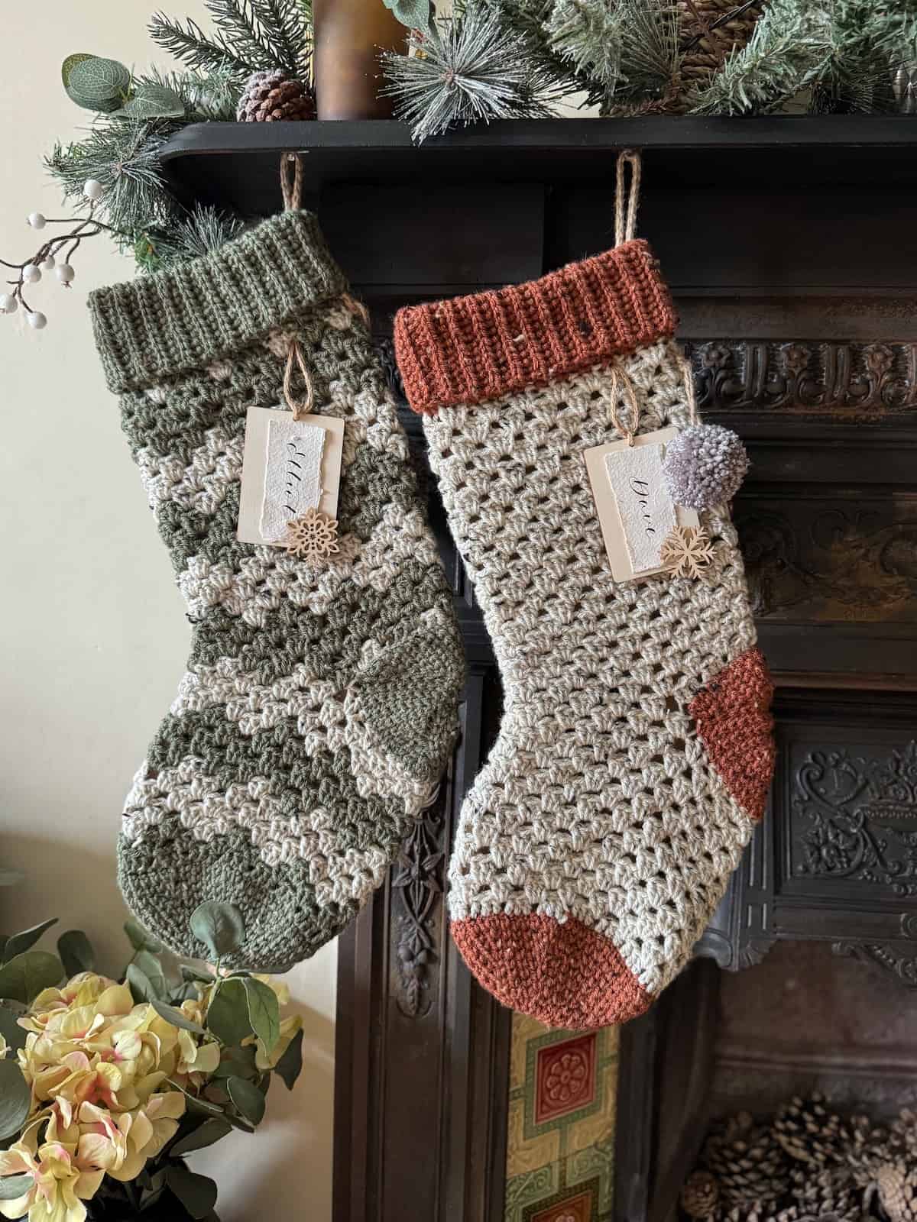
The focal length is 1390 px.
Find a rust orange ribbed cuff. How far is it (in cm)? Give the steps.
Position in the image: (532, 329)
Opposite edges: (403, 370), (664, 287)
Apparent size = sqrt((664 - 403)^2 + (370 - 287)^2) = 274 px
True size: about 16.2 cm
Distance from the camera = focal length * true size / apparent size = 1390 * 16.2 / 274 = 82.2 cm
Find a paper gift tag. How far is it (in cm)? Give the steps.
Position in the image: (635, 502)
Opposite edges: (633, 439), (639, 580)
Apparent size = sqrt((639 - 633)^2 + (580 - 439)^2) = 141 px
True size: about 8.3 cm
Distance from the camera = focal length * true size / apparent size = 1390 * 8.3 / 141 = 81.8 cm
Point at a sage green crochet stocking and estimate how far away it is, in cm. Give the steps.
Position in the image: (274, 621)
Opposite edges: (256, 230), (299, 957)
Apparent size = sqrt((299 - 256)^2 + (957 - 230)^2) = 728 px
True size: about 43.4 cm
Distance from the camera = focal length * true size / apparent size = 1390 * 43.4 / 728 = 82.9 cm
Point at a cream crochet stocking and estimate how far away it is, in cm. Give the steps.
Position in the image: (586, 651)
Opposite edges: (543, 278), (623, 1017)
Apparent size = sqrt((623 - 543)^2 + (1017 - 278)^2) = 743 px
True size: about 44.0 cm
Distance from the camera = focal length * true size / apparent size = 1390 * 44.0 / 743 = 82.3 cm
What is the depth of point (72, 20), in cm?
105.6
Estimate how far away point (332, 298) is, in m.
0.833
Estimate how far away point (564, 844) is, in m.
0.813
